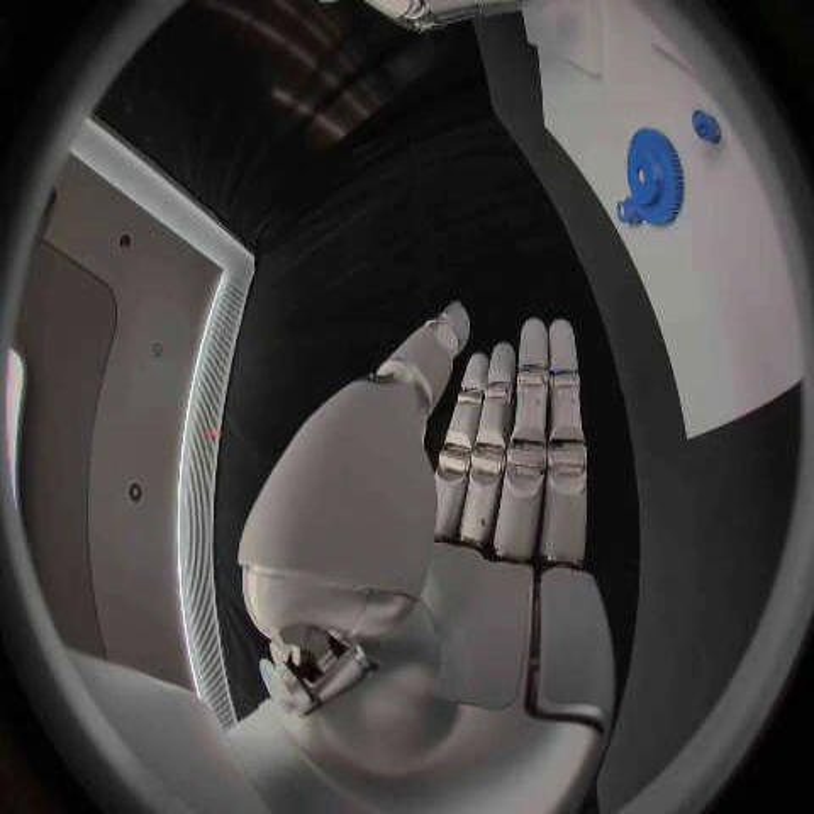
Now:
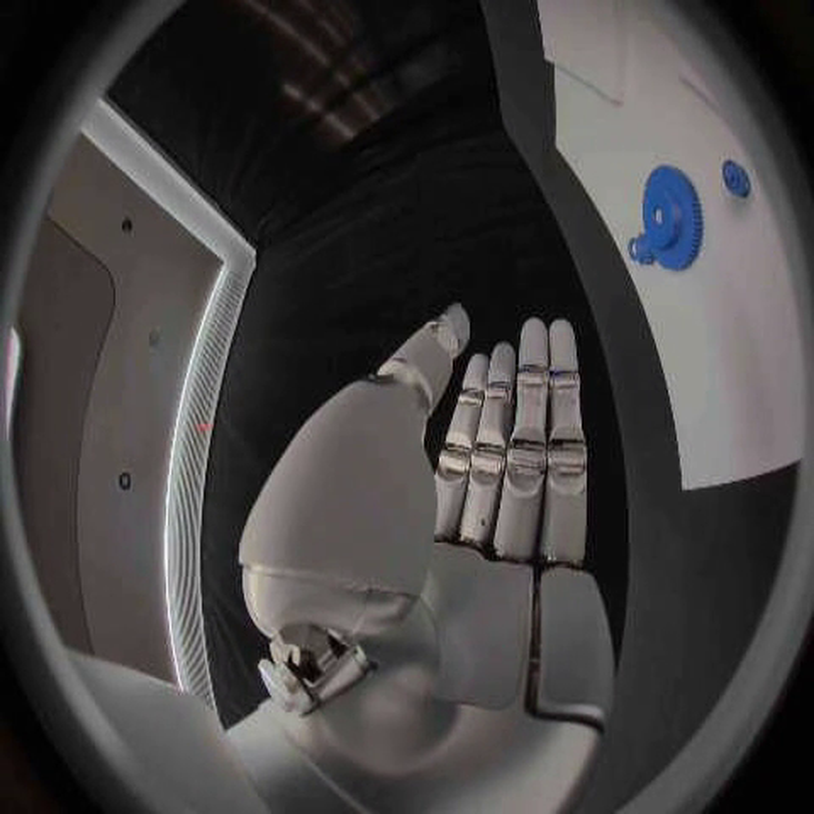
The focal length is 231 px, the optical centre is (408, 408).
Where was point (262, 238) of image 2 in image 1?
[260, 242]
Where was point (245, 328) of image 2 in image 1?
[247, 333]
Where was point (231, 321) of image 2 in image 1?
[233, 327]
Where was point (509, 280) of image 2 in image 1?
[507, 263]
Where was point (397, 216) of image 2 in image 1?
[393, 209]
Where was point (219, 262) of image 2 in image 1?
[219, 269]
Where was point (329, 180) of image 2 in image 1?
[324, 180]
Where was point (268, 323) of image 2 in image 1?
[270, 325]
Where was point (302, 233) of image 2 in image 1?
[300, 234]
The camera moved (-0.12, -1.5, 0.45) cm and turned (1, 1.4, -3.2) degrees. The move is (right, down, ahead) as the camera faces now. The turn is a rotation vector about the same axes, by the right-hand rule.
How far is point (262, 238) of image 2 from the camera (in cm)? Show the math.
Same point in image 1: (260, 242)
Lens distortion: too large to triangulate
Depth by eye: about 134.9 cm
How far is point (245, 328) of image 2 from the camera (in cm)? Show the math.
Same point in image 1: (247, 333)
Lens distortion: too large to triangulate
Depth by eye: about 124.6 cm
